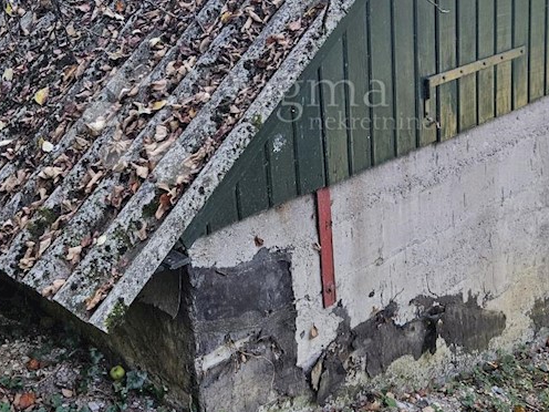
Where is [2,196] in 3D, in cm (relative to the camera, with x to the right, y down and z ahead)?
(-139, -6, 378)

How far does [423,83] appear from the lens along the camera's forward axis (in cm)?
498

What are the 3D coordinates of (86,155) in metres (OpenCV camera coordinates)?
(-0.95, -0.26, 3.72)

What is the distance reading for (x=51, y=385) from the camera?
4378mm

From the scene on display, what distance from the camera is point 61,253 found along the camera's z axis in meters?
3.34

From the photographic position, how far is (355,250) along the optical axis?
5.02m

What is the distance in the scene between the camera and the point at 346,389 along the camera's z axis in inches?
206

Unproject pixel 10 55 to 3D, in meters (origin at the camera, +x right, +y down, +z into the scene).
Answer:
(-1.73, -0.99, 4.73)

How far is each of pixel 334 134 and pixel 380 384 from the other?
6.56ft

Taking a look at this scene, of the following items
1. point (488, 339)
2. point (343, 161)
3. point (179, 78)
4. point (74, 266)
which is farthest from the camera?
point (488, 339)

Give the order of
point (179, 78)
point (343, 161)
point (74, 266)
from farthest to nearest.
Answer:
point (343, 161) → point (179, 78) → point (74, 266)

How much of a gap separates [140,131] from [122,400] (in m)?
1.65

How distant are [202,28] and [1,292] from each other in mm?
2362

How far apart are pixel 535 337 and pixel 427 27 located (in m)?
3.58

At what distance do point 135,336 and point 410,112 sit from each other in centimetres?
228

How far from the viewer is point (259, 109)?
3.49m

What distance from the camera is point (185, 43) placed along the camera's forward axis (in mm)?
4058

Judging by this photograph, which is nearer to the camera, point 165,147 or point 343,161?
point 165,147

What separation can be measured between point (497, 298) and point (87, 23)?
4.08m

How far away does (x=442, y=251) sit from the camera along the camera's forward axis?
573cm

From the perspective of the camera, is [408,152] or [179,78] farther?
[408,152]

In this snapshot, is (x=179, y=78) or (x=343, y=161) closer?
(x=179, y=78)

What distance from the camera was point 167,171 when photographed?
3433 millimetres
